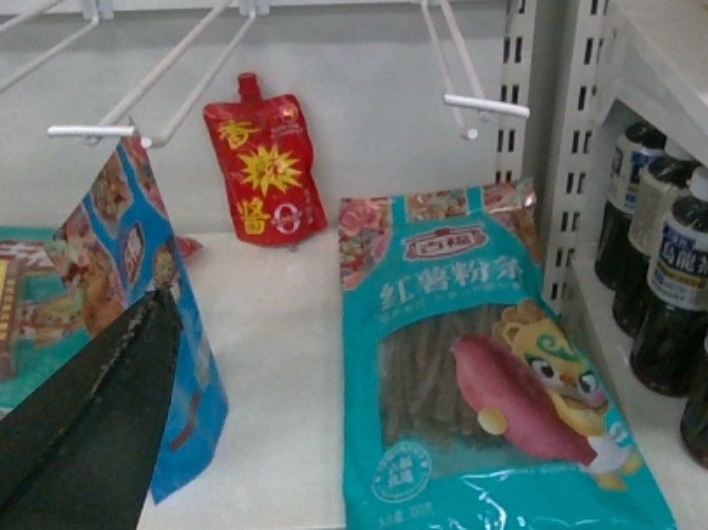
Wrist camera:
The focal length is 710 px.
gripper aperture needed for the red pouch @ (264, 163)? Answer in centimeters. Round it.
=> 9 centimeters
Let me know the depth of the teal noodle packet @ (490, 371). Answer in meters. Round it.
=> 0.51 meters
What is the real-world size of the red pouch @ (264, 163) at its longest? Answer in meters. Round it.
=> 0.18 meters
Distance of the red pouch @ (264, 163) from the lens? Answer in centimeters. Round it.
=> 69 centimeters
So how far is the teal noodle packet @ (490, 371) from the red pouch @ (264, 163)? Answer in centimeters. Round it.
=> 31 centimeters
